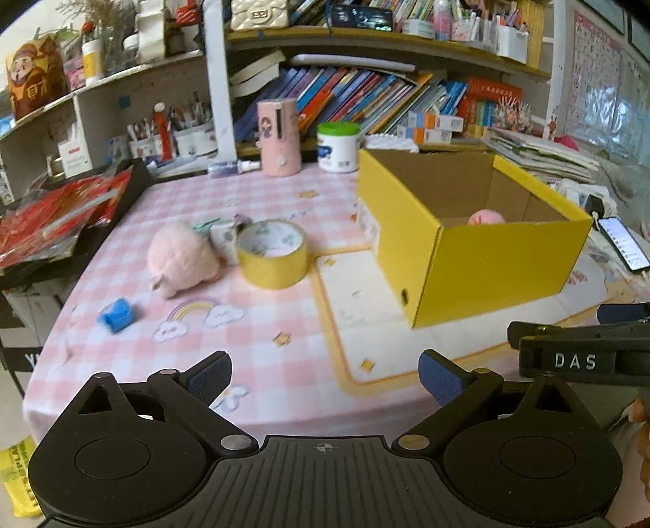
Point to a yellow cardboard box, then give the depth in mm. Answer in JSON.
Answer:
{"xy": [499, 264], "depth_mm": 255}

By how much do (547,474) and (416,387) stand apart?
212 mm

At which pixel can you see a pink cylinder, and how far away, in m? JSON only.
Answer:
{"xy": [280, 137], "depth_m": 0.548}

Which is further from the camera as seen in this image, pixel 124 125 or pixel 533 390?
pixel 124 125

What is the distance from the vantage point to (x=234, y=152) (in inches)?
24.61

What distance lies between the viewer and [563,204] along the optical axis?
0.957ft

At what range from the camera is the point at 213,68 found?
490 millimetres

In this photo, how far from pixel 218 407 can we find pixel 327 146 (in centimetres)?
52.6

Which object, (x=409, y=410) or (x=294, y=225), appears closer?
(x=409, y=410)

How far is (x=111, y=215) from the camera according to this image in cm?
44.8

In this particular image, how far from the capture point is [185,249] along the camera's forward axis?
0.30 meters

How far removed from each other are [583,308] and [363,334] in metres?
0.32

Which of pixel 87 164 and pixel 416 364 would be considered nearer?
pixel 416 364

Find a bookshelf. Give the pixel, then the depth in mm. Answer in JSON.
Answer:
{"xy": [365, 97], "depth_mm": 666}

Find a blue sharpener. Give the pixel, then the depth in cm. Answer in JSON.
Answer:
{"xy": [117, 314], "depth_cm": 27.7}

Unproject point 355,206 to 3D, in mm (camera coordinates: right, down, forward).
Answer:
(48, -124, 496)

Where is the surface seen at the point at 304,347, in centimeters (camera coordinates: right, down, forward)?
(-2.1, 6.2, 27.8)

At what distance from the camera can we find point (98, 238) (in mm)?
424

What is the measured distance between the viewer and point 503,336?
280 millimetres

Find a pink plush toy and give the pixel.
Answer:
(485,217)

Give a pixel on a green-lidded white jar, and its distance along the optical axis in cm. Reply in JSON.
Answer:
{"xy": [338, 146], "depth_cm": 57.4}

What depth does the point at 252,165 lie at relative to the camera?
24.46 inches

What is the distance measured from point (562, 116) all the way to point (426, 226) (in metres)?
1.38
